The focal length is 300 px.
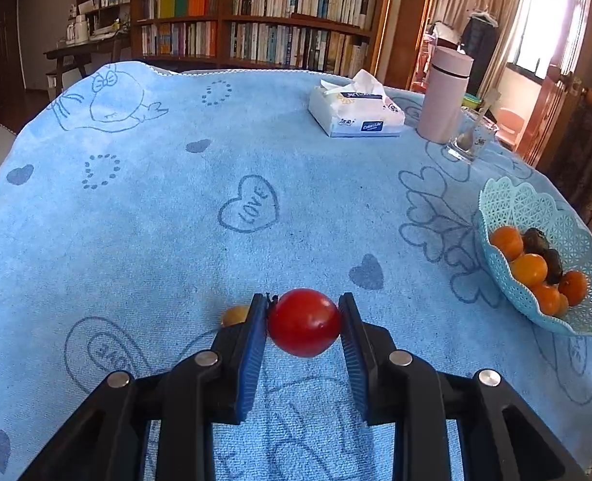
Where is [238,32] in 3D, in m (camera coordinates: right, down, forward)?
(-0.314, -1.104, 1.290)

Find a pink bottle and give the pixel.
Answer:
[443,96]

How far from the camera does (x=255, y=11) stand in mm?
1181

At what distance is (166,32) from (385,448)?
2.122 metres

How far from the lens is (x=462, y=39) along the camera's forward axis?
128.14 inches

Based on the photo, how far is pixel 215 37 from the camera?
134.1 cm

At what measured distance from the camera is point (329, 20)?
1091 millimetres

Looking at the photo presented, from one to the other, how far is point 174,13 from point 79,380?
2.007 metres

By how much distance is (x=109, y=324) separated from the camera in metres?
0.182

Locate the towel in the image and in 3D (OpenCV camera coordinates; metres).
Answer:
(136,221), at (-0.149, -0.016, 0.251)

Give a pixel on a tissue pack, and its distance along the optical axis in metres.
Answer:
(354,110), 0.381 metres

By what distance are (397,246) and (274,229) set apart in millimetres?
116

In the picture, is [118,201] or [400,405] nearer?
[400,405]

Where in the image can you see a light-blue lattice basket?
(562, 216)

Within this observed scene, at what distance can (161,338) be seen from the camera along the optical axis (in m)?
0.184

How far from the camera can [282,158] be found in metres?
0.339

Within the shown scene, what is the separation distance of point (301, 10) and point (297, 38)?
14.9 centimetres

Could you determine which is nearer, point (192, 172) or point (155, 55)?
point (192, 172)

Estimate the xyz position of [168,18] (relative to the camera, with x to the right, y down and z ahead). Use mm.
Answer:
(-807, -1365, 1342)

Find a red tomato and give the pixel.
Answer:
[304, 322]

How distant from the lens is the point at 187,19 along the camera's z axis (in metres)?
1.310

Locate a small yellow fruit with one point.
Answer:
[235,316]

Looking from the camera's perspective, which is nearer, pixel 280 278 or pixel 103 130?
pixel 280 278
